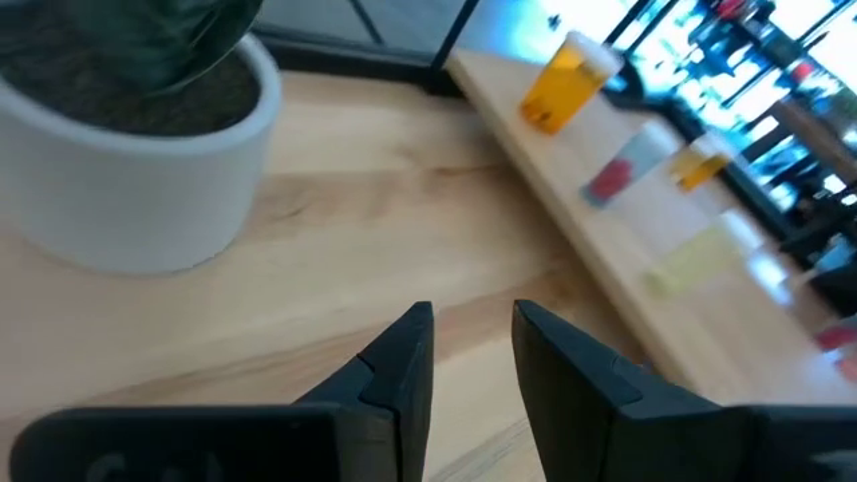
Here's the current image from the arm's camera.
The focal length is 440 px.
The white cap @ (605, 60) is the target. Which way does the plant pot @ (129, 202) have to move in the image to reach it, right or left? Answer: Right
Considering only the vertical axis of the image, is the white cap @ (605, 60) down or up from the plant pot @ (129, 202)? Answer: Up
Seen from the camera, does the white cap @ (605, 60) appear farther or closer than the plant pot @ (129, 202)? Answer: Farther
